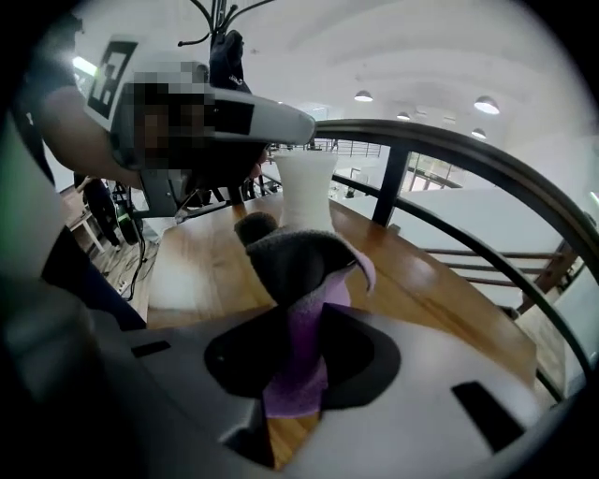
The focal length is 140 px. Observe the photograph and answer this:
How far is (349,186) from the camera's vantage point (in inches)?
22.18

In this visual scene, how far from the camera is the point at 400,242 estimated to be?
343 mm

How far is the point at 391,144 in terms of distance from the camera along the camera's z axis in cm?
32.6

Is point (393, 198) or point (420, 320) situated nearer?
point (420, 320)

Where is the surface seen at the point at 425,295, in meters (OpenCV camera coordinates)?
(0.245, 0.121, 0.218)

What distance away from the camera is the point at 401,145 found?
30.3 centimetres

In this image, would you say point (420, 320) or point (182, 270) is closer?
point (420, 320)

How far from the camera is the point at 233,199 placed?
1.646 feet

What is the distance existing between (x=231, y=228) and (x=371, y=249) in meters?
0.392

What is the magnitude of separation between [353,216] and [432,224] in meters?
0.256

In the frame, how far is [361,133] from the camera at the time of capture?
379 mm

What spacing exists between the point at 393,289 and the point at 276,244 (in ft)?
0.859

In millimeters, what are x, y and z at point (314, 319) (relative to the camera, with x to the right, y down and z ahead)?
(8, 61, 92)

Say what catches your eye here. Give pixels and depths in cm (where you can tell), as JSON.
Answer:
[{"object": "cloth", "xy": [299, 282], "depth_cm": 9.6}, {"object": "flower pot", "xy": [304, 192]}]

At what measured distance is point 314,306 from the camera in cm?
9.3

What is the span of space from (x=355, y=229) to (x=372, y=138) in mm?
293

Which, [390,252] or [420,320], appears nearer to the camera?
[420,320]

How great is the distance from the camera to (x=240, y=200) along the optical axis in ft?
1.688
